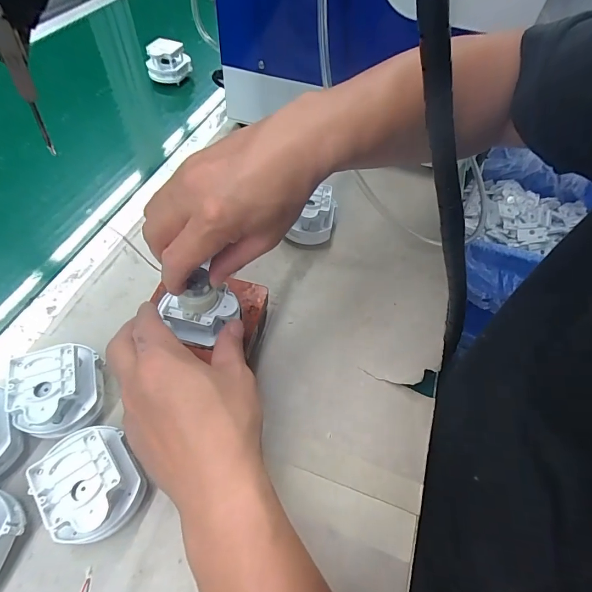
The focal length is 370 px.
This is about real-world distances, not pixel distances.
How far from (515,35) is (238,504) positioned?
1.278ft

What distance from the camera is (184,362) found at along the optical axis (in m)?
0.218

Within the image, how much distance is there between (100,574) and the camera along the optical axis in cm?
24.3

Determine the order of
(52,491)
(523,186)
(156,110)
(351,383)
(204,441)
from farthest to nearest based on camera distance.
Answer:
(156,110)
(523,186)
(351,383)
(52,491)
(204,441)

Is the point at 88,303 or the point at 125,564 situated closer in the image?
the point at 125,564

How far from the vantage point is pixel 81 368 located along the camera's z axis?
0.964 feet

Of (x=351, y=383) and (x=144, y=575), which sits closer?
(x=144, y=575)

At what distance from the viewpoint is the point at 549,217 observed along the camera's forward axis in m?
0.913

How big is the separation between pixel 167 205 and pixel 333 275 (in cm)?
21.9

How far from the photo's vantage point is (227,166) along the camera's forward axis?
224mm

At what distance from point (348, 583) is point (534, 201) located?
98.2 centimetres

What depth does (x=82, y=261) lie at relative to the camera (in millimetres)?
389

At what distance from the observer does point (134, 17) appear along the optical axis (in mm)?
919

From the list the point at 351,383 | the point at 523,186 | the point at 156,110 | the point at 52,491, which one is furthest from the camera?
the point at 156,110

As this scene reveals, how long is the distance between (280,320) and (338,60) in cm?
43.4

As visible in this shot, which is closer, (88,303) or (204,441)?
(204,441)

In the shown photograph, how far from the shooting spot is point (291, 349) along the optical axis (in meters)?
0.348

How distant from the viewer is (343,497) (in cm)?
28.3

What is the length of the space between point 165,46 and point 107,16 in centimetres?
41.7

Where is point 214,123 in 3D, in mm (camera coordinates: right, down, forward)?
(-122, -257, 548)

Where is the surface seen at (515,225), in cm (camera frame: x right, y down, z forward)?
(54.4, -17.5, 90.9)

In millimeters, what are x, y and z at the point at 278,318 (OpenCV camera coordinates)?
(-17, 22, 368)

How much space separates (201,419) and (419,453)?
19.4 cm
